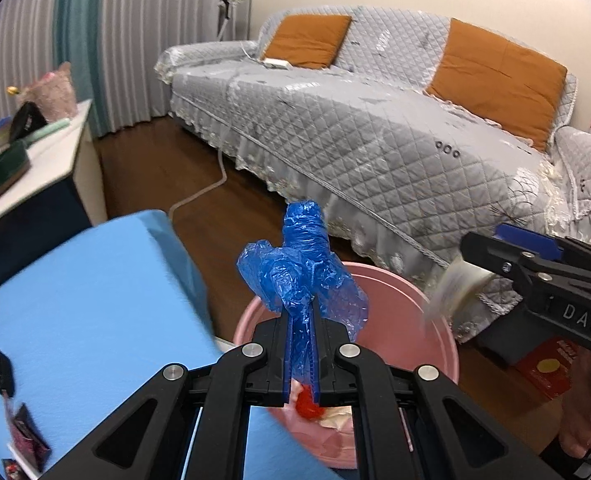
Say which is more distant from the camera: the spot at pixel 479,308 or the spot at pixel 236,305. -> the spot at pixel 236,305
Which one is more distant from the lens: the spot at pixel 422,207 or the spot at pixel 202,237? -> the spot at pixel 202,237
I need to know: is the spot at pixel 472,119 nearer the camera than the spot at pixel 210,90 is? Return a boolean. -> true
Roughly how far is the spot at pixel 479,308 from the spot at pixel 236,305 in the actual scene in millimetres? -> ~553 millimetres
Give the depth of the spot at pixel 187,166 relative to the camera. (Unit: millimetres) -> ~1116 millimetres
